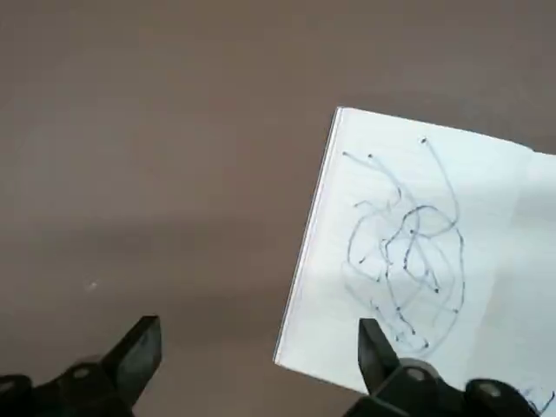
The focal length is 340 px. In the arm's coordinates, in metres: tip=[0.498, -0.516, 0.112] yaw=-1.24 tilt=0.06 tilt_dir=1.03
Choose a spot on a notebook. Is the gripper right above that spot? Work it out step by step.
Notebook: pixel (417, 252)
Going straight down, the gripper lands at: (276, 264)
Offset right in the picture ≈ 0.108 m
Offset up in the picture ≈ 0.012 m
Picture right, in the arm's axes = (cos(yaw), sin(yaw)) = (cos(-1.24), sin(-1.24)) = (0.325, -0.946)
Picture up, in the arm's axes = (-sin(yaw), cos(yaw)) = (0.946, 0.325)
Move = offset right · picture right + offset up · picture up = 0.108 · (0.325, -0.946) + 0.012 · (0.946, 0.325) = (0.046, -0.098) m
New position = tip + move = (0.498, -0.516) + (0.046, -0.098) = (0.544, -0.614) m
Length of the move = √(0.046² + (-0.098)²) = 0.108 m
Lined up (within 0.02 m)? 0.108 ≥ 0.02, so no
